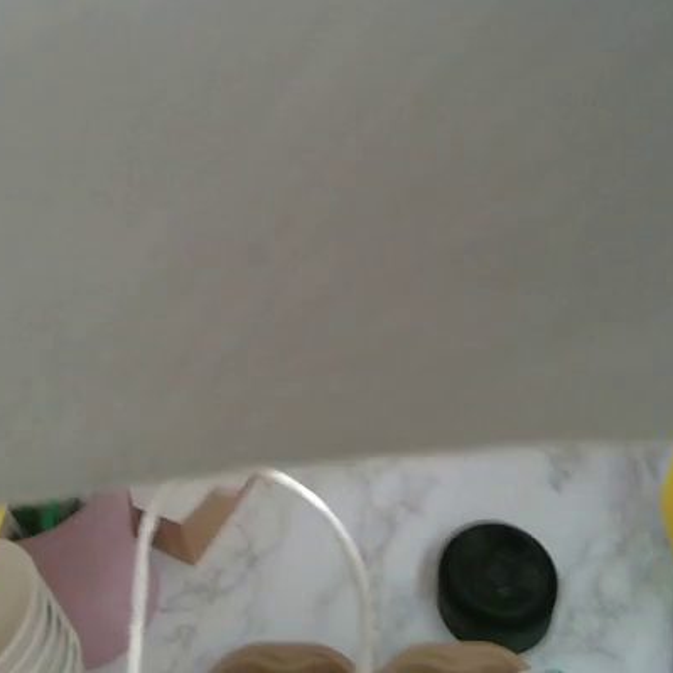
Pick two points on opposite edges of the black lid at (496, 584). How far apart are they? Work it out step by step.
Actual size ~ 8.5 cm
Edges: (438, 572), (556, 597)
Size in pixels = sqrt((556 - 438)**2 + (597 - 572)**2) = 121 px
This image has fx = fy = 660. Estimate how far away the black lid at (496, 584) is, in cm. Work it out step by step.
Distance = focal length * actual size / size in pixels = 660 * 8.5 / 121 = 46.4 cm
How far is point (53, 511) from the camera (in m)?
0.425
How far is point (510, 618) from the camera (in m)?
0.463
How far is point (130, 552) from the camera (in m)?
0.487
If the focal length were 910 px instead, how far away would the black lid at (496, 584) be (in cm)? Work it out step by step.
Distance = focal length * actual size / size in pixels = 910 * 8.5 / 121 = 63.9 cm
